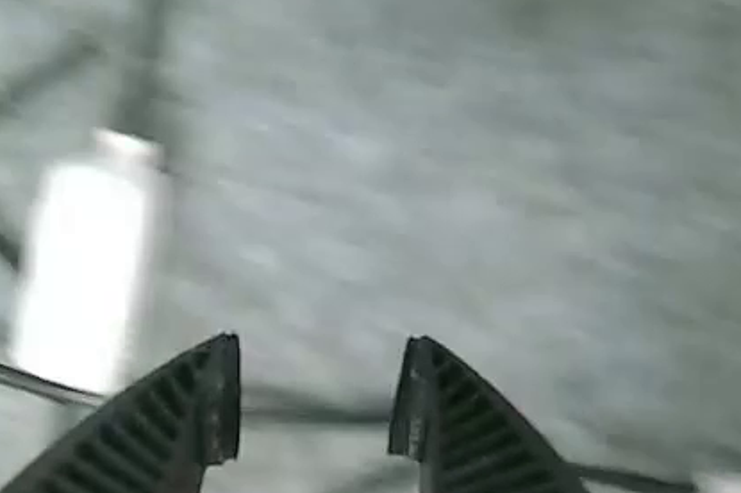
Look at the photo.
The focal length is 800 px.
0.04 meters of clearance, enough for the white plug seen at 100,202? Return a boolean.

true

Need the white plug seen at 100,202's length. Measure in meters. Round it.

around 0.06 meters

What is the depth value of the white plug seen at 100,202? Measure in meters. Round it.

around 0.18 meters

